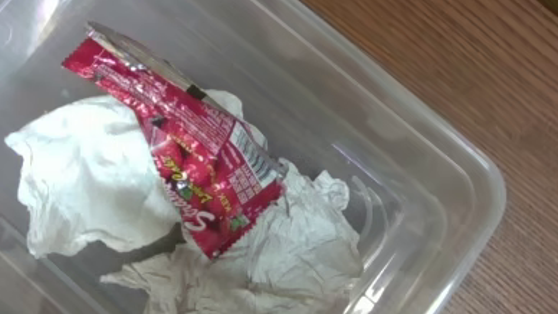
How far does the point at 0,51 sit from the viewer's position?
296 millimetres

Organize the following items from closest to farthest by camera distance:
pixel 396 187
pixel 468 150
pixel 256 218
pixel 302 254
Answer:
pixel 468 150 < pixel 256 218 < pixel 302 254 < pixel 396 187

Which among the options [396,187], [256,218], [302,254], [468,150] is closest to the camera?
[468,150]

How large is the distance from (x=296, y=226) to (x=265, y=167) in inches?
1.77

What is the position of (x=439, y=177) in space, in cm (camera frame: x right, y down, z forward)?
(9.4, 1.2, 27.5)

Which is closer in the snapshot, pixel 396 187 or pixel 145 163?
pixel 145 163

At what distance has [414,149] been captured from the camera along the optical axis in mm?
275

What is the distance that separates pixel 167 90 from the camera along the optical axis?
0.799 ft

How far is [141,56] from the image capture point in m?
0.24

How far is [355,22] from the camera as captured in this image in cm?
30.6

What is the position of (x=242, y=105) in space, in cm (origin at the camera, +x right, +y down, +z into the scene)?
(-2.3, -3.2, 29.4)

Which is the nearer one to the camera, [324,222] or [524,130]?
[324,222]

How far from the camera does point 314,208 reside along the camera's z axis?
0.867ft

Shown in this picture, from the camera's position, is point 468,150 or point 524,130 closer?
point 468,150

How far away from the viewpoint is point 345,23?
30.6cm

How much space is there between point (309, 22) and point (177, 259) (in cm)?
14.8

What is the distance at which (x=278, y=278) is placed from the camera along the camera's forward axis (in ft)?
0.85

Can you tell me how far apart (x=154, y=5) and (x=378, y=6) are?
0.14m

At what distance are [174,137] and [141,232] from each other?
5.8cm

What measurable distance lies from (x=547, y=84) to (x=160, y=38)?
24.7cm

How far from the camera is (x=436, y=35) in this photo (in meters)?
0.31

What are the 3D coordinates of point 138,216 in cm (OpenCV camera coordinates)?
(-8.0, 3.4, 26.3)
